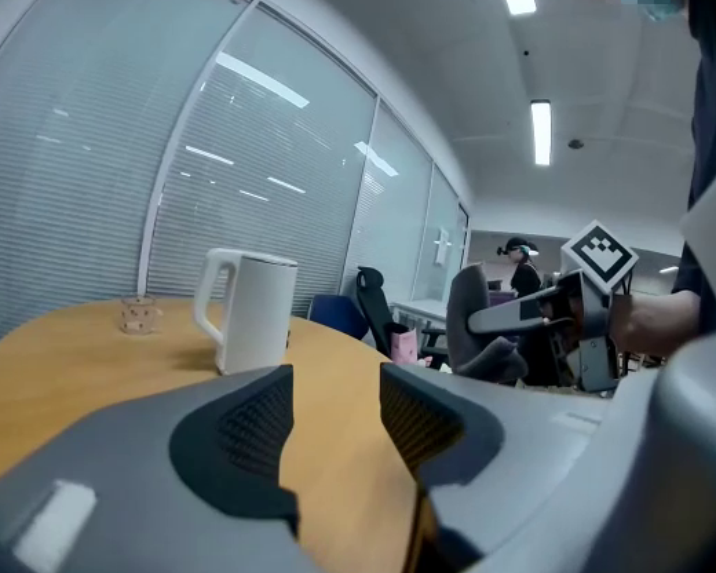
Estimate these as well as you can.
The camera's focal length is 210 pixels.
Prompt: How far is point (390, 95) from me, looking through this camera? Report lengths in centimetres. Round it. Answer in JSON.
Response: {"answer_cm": 138}

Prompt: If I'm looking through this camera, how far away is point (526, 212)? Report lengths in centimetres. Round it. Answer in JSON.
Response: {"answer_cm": 327}

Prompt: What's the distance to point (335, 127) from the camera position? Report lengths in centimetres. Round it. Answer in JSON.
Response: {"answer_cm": 107}

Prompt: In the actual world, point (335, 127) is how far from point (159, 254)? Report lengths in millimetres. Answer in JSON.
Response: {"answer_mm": 1182}

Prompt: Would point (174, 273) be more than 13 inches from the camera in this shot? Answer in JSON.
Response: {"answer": true}

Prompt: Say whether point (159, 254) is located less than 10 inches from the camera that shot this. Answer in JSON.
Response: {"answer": false}

